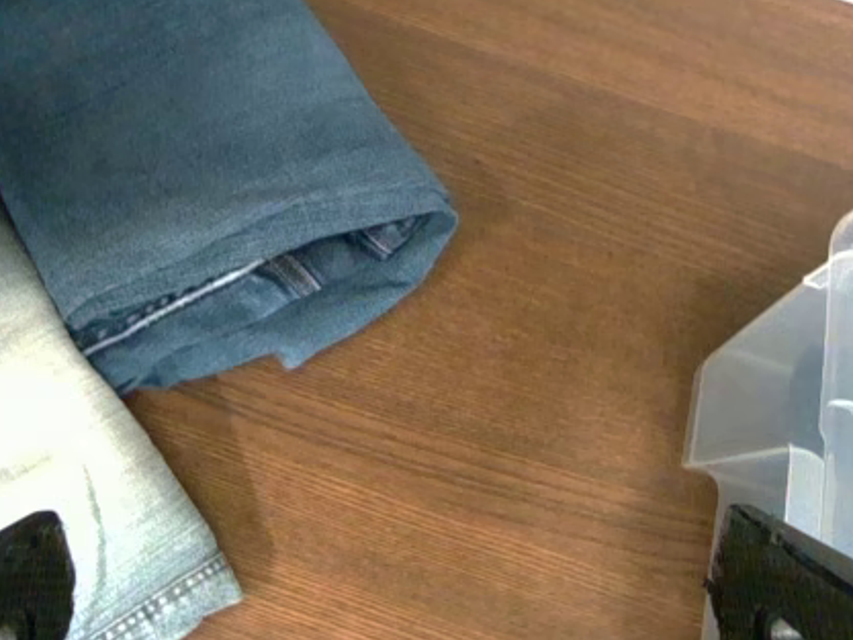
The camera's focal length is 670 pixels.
Straight-line range from the fingertips to the grey garment located at (x=236, y=217): 8.9 inches.
